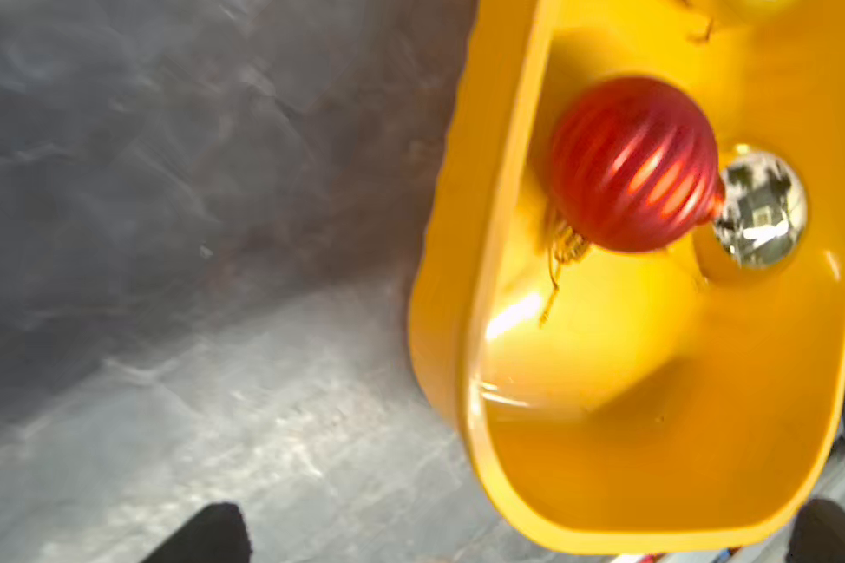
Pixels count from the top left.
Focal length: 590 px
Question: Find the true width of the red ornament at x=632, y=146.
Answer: It measures about 5.5 centimeters.

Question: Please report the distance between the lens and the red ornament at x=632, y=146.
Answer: Estimated at 18.2 centimeters.

